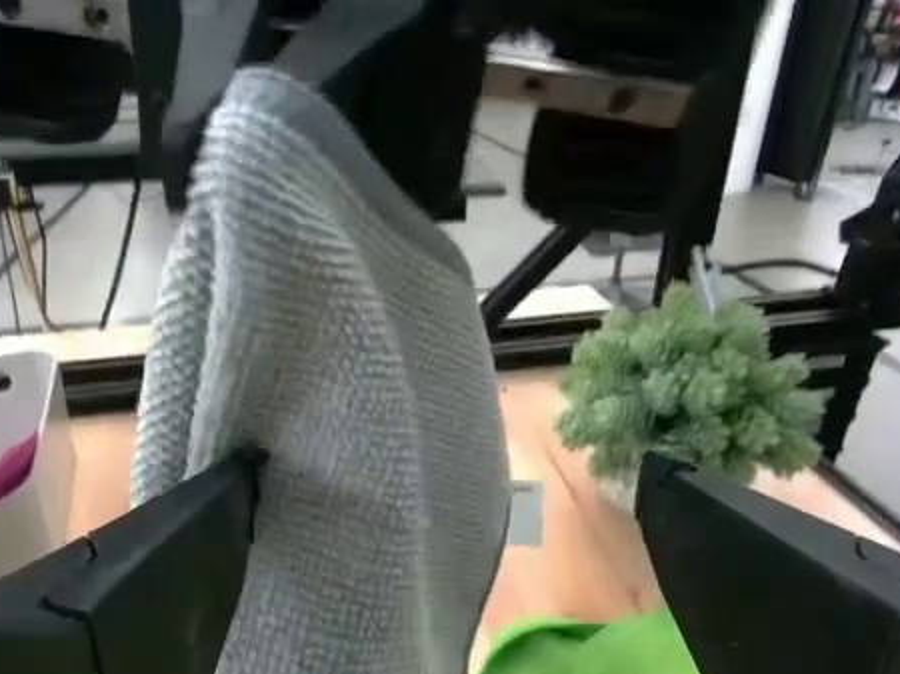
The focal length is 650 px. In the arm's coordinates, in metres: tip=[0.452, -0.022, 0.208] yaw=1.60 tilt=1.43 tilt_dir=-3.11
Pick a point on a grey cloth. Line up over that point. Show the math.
Grey cloth: pixel (321, 361)
Going straight down, the gripper lands at: (451, 500)
Error right in the picture ≈ -0.019 m
Error up in the picture ≈ -0.001 m
Picture right, in the arm's axes = (cos(yaw), sin(yaw)) = (cos(1.60), sin(1.60)) = (-0.029, 1.000)
Picture up, in the arm's axes = (-sin(yaw), cos(yaw)) = (-1.000, -0.029)
Move = error right * picture right + error up * picture up = -0.019 * (-0.029, 1.000) + (-0.001) * (-1.000, -0.029) = (0.002, -0.019) m
New position = tip + move = (0.452, -0.022) + (0.002, -0.019) = (0.454, -0.041) m
Distance to move = sqrt(0.002^2 + (-0.019)^2) = 0.019 m
Lined up before the move (within 0.02 m)? 0.019 < 0.02, so yes
